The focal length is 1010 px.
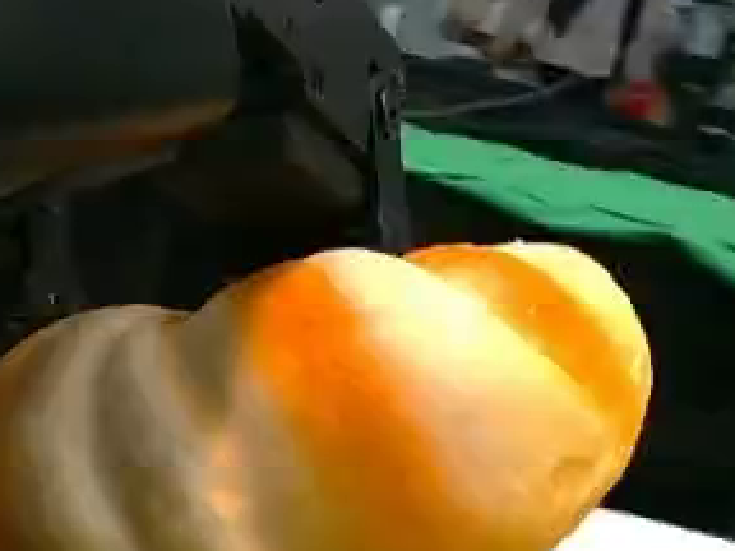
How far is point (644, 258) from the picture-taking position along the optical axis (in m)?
0.69

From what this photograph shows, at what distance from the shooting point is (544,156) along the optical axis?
36.28 inches

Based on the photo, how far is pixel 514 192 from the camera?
0.71m

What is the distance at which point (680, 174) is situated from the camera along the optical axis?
0.99 metres

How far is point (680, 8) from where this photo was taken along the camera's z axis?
42.37 inches

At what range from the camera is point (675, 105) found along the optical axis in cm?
110.7
